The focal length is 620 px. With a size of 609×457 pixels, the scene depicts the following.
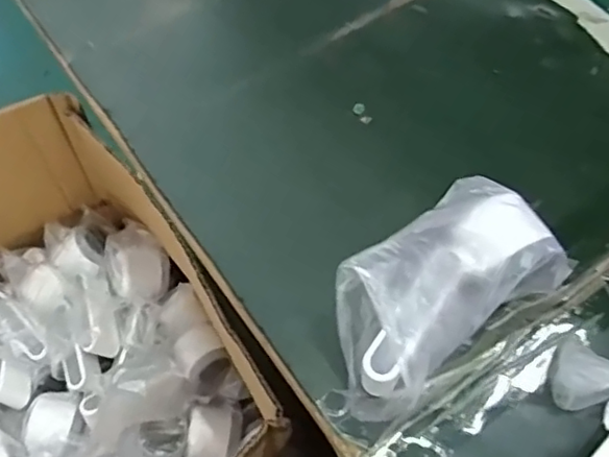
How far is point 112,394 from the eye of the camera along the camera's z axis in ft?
2.144

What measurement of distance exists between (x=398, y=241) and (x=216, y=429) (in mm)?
398

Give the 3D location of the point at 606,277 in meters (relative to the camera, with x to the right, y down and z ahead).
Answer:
(0.214, 0.034, 0.438)

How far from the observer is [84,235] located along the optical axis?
28.87 inches

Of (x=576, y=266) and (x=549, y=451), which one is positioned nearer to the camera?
(x=549, y=451)

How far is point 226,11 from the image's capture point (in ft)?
1.899

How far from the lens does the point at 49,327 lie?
66.3 centimetres

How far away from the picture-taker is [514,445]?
0.389m

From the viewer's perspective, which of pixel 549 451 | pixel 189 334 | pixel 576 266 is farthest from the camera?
pixel 189 334

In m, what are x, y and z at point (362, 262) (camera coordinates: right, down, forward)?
(0.033, 0.019, 0.353)

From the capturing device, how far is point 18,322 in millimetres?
666

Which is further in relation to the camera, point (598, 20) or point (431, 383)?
point (598, 20)

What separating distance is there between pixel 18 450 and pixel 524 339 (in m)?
0.497

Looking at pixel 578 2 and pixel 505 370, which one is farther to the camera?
pixel 578 2

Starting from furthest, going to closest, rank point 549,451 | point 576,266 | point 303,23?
point 303,23 → point 576,266 → point 549,451

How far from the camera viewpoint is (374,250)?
0.358 metres

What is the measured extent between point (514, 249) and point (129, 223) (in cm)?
51.2

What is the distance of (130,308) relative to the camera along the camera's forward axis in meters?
0.715

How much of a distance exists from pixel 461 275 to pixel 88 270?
0.485 m

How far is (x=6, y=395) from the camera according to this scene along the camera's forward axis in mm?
660

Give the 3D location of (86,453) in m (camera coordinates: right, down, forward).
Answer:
(-0.219, 0.225, 0.619)

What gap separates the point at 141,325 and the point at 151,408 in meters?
0.091

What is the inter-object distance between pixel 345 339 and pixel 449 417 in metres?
0.087
